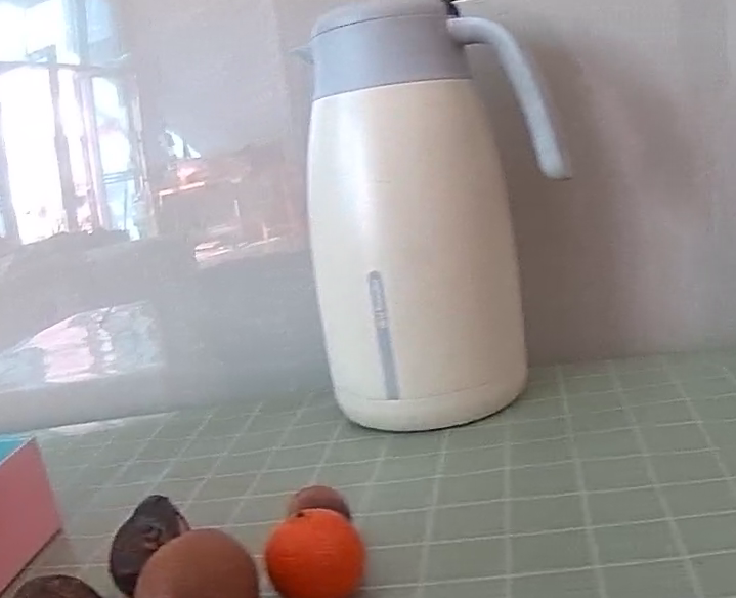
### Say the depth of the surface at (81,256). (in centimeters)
62.9

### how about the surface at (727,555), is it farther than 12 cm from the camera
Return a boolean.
True

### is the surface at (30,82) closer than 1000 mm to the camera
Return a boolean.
True

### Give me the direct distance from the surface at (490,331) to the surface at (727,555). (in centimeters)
21.6

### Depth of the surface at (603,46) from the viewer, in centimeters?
51.7

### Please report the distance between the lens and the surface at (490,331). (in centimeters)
45.5

